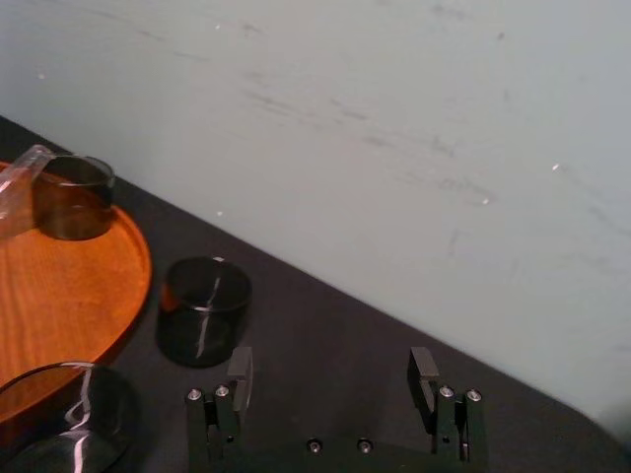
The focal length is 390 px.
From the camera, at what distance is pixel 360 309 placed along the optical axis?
43.0 centimetres

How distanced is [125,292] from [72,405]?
0.438ft

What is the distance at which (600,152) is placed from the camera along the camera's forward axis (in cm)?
32.9

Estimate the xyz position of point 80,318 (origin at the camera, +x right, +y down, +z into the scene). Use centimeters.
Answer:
(-17.9, 5.8, 29.0)

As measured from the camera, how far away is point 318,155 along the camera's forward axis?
41.1 centimetres

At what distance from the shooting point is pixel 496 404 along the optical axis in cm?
36.8

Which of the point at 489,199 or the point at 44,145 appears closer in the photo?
the point at 489,199

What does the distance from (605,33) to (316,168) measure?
26.7 centimetres

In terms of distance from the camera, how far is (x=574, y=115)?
32.6cm

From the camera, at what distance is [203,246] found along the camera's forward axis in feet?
1.439

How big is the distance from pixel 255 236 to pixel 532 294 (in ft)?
1.022

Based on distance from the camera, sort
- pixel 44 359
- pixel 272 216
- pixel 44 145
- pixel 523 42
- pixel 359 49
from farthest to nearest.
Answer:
pixel 44 145 → pixel 272 216 → pixel 359 49 → pixel 523 42 → pixel 44 359

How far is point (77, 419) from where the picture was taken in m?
0.213

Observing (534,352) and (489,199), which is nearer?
(489,199)

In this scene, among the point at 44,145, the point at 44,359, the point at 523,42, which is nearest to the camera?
the point at 44,359

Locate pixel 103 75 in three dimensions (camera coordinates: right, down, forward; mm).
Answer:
(-263, -205, 471)

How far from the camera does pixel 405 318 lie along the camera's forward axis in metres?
0.448

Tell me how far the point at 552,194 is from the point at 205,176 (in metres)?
0.372

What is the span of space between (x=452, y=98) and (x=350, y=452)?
0.323 metres

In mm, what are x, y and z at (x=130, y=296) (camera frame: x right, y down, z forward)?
(-158, 45, 325)

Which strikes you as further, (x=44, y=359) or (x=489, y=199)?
(x=489, y=199)

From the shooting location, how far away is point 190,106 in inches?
17.43

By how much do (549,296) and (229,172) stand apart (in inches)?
14.58
